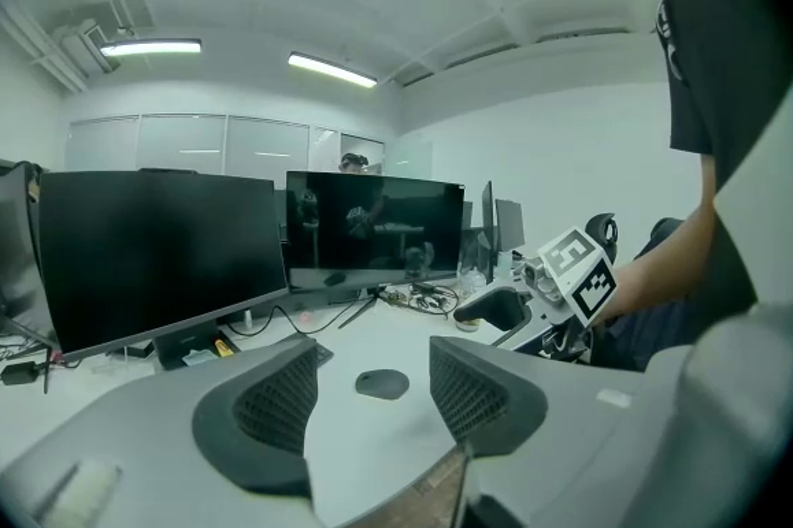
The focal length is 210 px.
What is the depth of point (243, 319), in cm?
55.6
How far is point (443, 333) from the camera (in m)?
0.579
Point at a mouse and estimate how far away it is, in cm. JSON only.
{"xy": [374, 383], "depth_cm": 37.4}
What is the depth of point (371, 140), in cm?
353.5
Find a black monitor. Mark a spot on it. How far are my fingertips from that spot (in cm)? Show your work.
Where the fingertips would meet: pixel (390, 333), depth ≈ 11.0 cm
Black monitor: pixel (356, 230), depth ≈ 63.1 cm
Forward = object depth - fingertip depth = 63.1 - 11.0 = 52.1 cm
Right of the fingertips ≈ -6.9 cm
Down from the fingertips ≈ -7.8 cm
Total distance = sqrt(forward^2 + right^2 + down^2) = sqrt(52.1^2 + (-6.9)^2 + (-7.8)^2) = 53.1 cm
